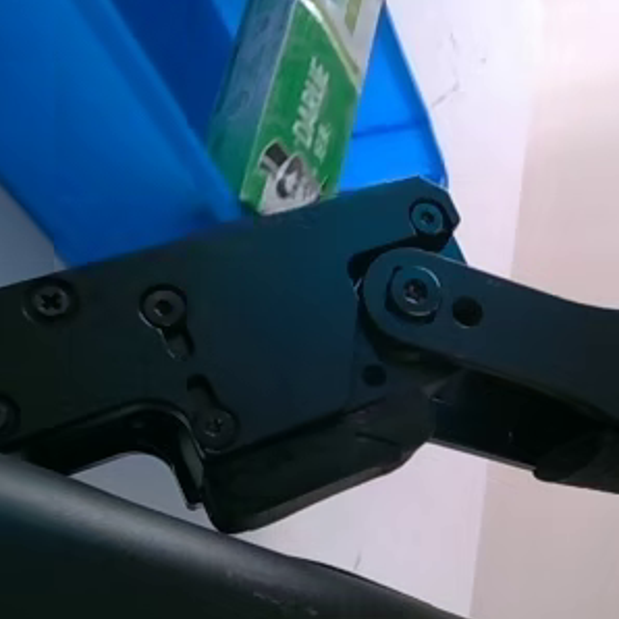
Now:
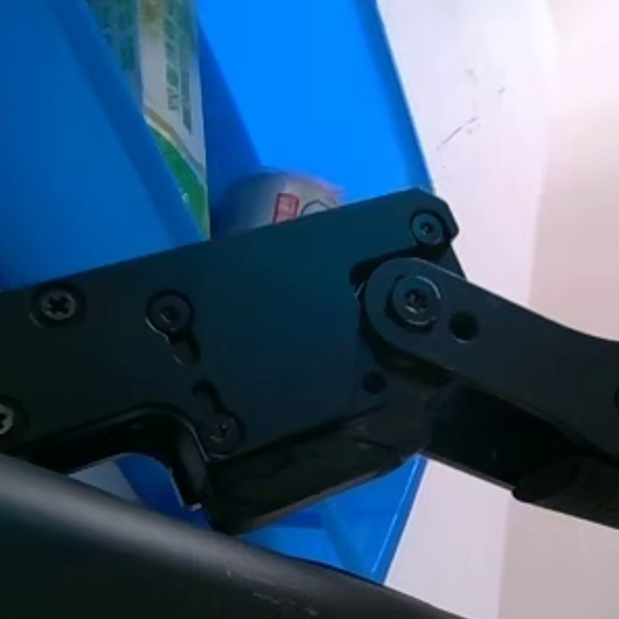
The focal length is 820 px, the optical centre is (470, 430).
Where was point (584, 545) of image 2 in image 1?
[564, 515]
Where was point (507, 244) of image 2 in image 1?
[494, 214]
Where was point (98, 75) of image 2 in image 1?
[98, 25]
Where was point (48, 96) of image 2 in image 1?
[48, 46]
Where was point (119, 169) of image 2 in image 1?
[116, 119]
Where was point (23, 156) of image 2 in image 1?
[22, 106]
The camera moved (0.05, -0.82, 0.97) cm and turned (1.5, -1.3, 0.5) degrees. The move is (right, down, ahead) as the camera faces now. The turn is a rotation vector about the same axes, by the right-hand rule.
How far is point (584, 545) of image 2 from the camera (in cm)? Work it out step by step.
Match in image 1: (564, 515)
Lens distortion: small
Without the rotation = (564, 515) rotated by (-1.5, 1.3, -0.5) degrees = (584, 536)
Shift in y = 536 - 545 = -9 px, too small to triangulate
Depth by eye: about 83.4 cm
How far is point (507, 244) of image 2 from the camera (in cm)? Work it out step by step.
Match in image 1: (494, 214)
Lens distortion: small
Without the rotation = (494, 214) rotated by (-1.5, 1.3, -0.5) degrees = (511, 236)
Shift in y = 236 - 244 = -8 px, too small to triangulate
Depth by eye: about 66.6 cm
